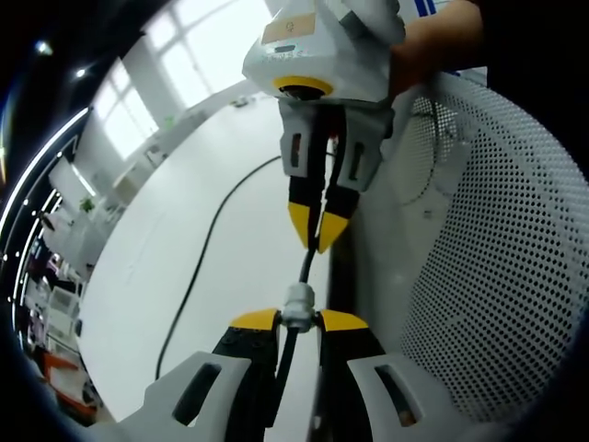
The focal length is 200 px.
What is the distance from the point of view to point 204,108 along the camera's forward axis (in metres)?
2.04

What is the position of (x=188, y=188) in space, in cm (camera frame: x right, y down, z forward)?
(-38.6, -12.2, 60.4)

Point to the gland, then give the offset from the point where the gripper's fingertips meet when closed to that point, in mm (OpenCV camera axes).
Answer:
[296,305], offset (-4, -8, -3)

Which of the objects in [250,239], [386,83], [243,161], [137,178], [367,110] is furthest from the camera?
[137,178]

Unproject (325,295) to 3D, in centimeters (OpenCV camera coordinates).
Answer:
(3.7, 9.5, 24.1)

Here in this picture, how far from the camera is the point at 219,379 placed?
4.3 cm

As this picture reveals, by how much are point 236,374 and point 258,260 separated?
0.27 m

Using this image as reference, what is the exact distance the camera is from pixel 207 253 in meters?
0.36

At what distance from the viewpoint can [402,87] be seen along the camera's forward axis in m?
0.10

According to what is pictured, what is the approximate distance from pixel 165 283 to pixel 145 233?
31.1 cm

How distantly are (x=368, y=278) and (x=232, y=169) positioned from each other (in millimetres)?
497

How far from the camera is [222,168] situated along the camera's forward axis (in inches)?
23.56

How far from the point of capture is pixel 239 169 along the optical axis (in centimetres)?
54.1

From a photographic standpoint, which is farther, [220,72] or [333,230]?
[220,72]

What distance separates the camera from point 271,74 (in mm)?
59

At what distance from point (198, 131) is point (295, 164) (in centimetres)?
158.8

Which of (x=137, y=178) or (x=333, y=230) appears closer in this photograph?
(x=333, y=230)

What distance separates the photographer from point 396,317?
0.19 meters
